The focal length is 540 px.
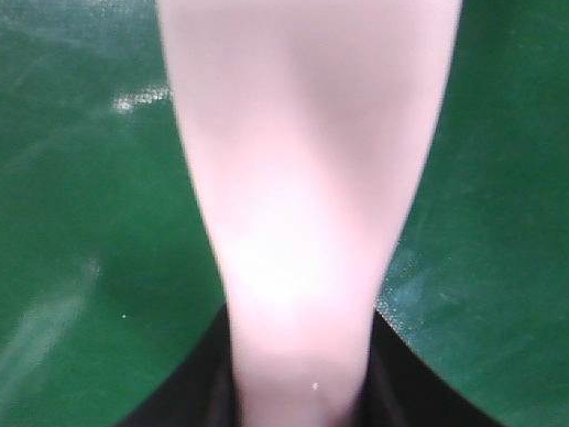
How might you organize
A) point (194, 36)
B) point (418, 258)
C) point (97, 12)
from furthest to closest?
point (418, 258) > point (97, 12) > point (194, 36)

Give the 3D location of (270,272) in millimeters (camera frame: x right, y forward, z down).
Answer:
(-2, 91, 10)

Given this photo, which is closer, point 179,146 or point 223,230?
point 223,230

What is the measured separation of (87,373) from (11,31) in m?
0.10

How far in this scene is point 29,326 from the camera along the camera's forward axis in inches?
6.55

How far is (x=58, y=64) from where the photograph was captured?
0.13 metres

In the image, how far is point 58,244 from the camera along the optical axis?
0.15 metres

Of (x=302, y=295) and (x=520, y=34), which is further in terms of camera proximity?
(x=520, y=34)

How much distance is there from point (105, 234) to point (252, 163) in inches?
3.12

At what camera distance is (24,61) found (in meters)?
0.13

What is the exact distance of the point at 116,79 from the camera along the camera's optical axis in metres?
0.13

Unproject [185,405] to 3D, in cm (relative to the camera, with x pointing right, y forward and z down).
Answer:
(-1.4, 7.8, 2.7)

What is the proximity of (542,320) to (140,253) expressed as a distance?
0.12 metres

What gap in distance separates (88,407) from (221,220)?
12.1cm

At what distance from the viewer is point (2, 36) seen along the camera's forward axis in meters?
0.13

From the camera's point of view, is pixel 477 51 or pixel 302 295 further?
pixel 477 51

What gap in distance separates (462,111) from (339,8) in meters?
0.07

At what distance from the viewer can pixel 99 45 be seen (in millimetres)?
130

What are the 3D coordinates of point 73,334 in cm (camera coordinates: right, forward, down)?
(-6.4, 16.8, 3.7)

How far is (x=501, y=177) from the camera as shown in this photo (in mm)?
143

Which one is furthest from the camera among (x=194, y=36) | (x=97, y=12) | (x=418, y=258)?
(x=418, y=258)

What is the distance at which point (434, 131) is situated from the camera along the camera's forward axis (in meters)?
0.14

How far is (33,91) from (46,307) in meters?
0.07
